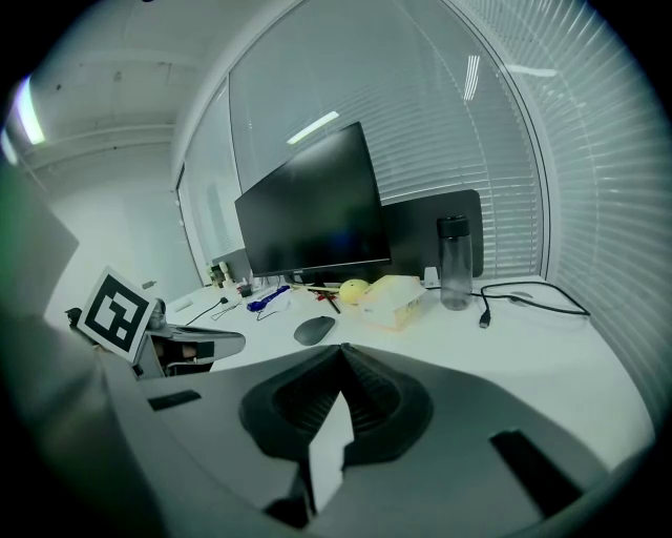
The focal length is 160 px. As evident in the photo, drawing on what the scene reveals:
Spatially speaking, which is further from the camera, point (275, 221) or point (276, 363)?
point (275, 221)

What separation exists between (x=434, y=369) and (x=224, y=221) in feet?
4.907

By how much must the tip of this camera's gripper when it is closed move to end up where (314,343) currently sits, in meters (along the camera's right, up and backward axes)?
(-0.044, -0.111, -0.213)

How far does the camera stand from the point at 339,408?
6.74 inches

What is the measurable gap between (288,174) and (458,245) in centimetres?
48.2

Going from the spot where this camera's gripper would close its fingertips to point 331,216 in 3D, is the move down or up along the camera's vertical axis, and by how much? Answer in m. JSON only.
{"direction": "up", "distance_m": 0.184}

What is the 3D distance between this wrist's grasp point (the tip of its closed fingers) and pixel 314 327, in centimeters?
26.4

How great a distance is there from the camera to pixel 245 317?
51.8 cm

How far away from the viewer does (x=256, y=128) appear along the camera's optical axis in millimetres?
622

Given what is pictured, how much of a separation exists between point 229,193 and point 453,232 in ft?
4.247

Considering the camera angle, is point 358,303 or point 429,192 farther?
point 429,192

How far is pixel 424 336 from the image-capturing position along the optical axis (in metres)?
0.256

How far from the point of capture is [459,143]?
0.308 metres

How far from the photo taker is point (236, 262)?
1011 mm

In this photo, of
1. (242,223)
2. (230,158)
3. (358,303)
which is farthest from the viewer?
(230,158)

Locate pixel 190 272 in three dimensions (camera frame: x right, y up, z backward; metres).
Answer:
(-2.407, -0.094, -2.038)

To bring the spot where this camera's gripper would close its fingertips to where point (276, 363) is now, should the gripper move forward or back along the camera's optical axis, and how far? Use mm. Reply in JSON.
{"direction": "back", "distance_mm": 34}

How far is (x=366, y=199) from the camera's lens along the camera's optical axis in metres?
0.349

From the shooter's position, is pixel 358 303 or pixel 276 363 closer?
pixel 276 363

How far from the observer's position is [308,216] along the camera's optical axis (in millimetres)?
442

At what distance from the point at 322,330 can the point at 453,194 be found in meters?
0.453

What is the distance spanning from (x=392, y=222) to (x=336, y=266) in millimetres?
200

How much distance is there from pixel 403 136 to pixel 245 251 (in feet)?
3.273

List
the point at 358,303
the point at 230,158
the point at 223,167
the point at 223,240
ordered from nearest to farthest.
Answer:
the point at 358,303
the point at 230,158
the point at 223,167
the point at 223,240

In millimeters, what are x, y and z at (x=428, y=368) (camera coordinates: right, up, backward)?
(45, -51, -65)

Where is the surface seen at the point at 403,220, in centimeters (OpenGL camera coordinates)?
(17.8, 12.8, -40.5)

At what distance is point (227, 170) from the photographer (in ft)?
2.903
